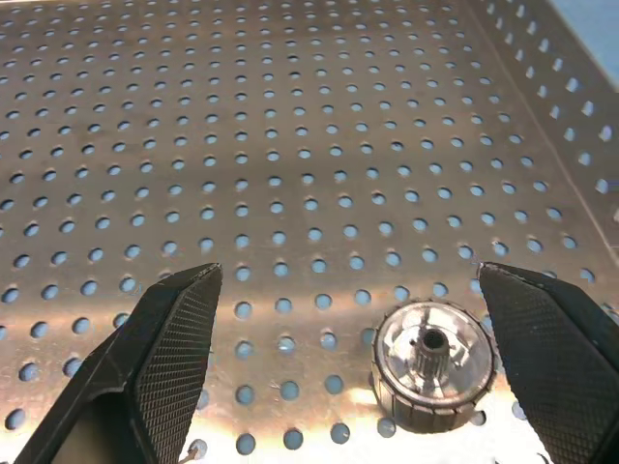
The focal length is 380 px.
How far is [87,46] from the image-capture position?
0.288 m

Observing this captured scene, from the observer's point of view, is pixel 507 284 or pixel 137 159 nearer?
pixel 507 284

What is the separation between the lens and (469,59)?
10.73 inches

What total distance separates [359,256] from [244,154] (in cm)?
9.4

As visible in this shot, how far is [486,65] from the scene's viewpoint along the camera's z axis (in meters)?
0.269

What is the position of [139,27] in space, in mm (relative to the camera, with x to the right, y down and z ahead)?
(-131, -161, 300)

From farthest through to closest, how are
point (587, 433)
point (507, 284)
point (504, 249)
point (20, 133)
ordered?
point (20, 133) > point (504, 249) > point (507, 284) > point (587, 433)

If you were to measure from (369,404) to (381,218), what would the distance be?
9.3 cm

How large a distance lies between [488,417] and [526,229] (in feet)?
0.332

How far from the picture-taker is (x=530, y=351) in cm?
8.0

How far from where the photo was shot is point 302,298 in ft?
0.607

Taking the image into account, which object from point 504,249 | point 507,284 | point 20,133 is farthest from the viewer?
point 20,133

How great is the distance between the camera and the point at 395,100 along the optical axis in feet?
0.829

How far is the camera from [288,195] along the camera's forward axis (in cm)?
21.4

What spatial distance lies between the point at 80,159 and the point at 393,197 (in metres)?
0.186

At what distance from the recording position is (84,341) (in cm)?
17.5

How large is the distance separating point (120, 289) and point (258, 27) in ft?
0.733

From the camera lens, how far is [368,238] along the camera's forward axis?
0.201 metres

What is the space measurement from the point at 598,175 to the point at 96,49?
0.342 metres

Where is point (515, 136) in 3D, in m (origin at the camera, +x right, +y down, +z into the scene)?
(0.133, -0.059, 0.238)

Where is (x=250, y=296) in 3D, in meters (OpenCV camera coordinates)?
(-0.026, 0.032, 0.186)

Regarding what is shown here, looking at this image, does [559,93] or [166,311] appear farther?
[559,93]

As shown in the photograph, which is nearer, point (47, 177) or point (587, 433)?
point (587, 433)
